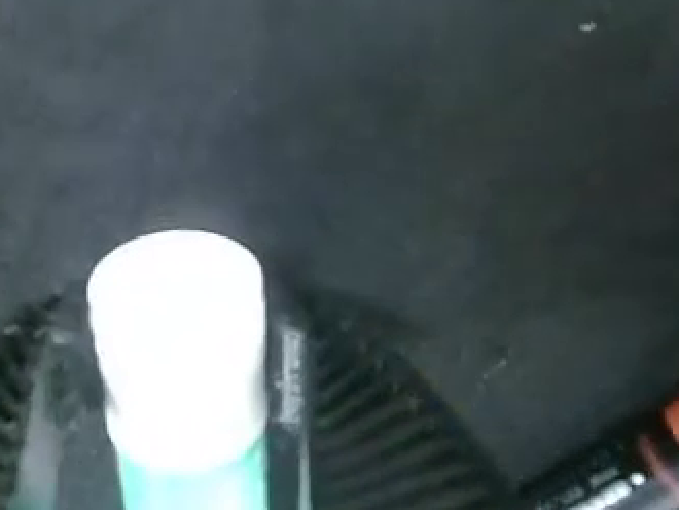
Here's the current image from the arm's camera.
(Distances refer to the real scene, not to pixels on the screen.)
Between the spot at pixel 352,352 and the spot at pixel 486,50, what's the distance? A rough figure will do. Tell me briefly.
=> Best guess: 0.04 metres.
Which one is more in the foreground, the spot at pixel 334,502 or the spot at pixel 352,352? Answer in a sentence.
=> The spot at pixel 334,502 is nearer.
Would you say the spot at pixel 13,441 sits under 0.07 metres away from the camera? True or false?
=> false
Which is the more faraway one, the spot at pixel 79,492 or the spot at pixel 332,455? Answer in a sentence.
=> It would be the spot at pixel 79,492.
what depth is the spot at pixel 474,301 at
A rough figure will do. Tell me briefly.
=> About 0.12 metres from the camera.
